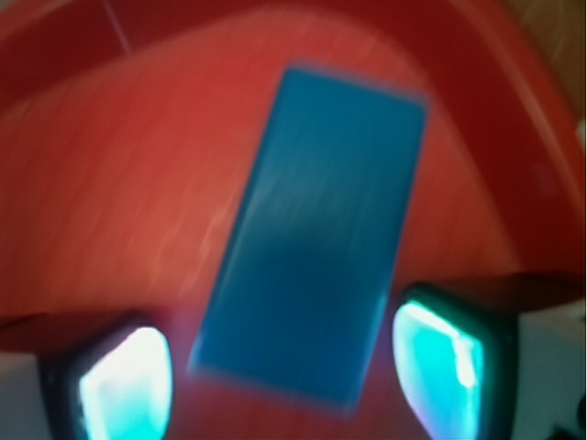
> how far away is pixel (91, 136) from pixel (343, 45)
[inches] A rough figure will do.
Approx. 3 in
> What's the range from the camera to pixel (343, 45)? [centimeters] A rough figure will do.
Approx. 8 cm
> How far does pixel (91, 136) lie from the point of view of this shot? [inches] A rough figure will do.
Approx. 3 in
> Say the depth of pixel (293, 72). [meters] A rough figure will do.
Approx. 0.08 m
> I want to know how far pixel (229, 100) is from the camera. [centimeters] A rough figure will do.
Approx. 8 cm
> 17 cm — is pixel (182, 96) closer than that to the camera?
Yes
